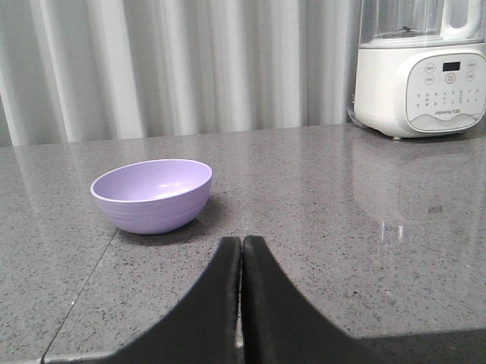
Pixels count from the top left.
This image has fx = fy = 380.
- the lavender bowl forward offset from the gripper tips along the gripper's pointing direction: 23.6 cm
- side offset from the jaws to the lavender bowl: 8.0 cm to the left
